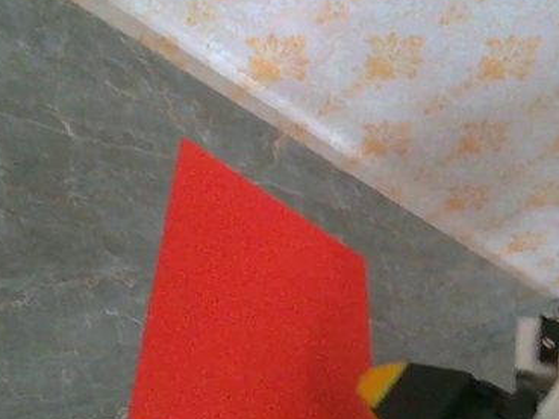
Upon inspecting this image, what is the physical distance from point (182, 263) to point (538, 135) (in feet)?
1.269

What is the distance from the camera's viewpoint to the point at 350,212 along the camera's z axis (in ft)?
1.724

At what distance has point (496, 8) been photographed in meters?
0.451

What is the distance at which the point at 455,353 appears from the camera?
1.800 ft

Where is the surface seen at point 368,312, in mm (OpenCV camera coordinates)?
(71, 83, 473)

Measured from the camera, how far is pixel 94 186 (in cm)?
33.1

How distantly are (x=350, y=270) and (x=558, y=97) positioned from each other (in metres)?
0.244

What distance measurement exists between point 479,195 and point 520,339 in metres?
0.319

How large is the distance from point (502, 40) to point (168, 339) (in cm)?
34.7

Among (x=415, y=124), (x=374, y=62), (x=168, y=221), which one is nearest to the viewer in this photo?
(x=168, y=221)

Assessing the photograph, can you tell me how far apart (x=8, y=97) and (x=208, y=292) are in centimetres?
15.4

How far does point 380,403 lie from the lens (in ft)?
1.086

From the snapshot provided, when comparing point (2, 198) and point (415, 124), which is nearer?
point (2, 198)

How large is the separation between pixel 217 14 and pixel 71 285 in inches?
9.29

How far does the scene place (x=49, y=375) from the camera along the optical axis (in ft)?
0.858

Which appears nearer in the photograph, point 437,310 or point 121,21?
point 121,21

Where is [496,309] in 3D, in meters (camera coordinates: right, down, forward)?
(0.245, 0.114, 0.669)

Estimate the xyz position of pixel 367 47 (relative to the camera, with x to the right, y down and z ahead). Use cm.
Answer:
(6.8, -12.5, 47.1)

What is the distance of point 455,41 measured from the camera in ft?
1.551

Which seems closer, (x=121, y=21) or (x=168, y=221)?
(x=168, y=221)

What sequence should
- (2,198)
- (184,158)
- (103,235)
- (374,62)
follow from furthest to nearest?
(374,62), (184,158), (103,235), (2,198)

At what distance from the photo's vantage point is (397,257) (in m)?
0.552

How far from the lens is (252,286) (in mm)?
388
